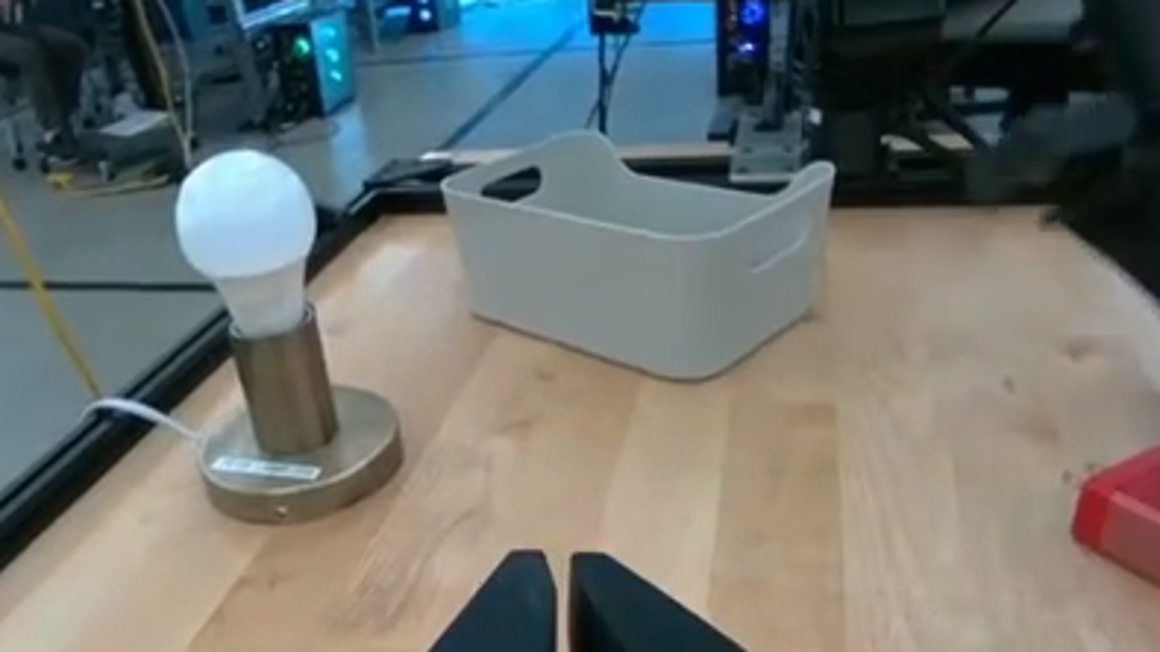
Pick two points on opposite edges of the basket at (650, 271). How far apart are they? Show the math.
Real size ≈ 20.8 cm
Edge pixels: (456, 233), (817, 279)
Apparent size = √((817 - 456)² + (279 - 233)²) = 364 px
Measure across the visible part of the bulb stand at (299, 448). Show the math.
Real size ≈ 8.3 cm
Edge pixels: (269, 335), (317, 514)
Apparent size = √((317 - 269)² + (514 - 335)²) = 185 px
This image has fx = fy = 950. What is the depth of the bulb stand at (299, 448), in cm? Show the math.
Depth = focal length · real size / apparent size = 950 · 8.3 / 185 = 42.6 cm
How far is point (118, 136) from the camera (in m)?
4.02
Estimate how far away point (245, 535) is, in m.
0.43
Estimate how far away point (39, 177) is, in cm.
435.2
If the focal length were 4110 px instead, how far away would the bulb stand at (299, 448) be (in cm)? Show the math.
Depth = focal length · real size / apparent size = 4110 · 8.3 / 185 = 184.4 cm
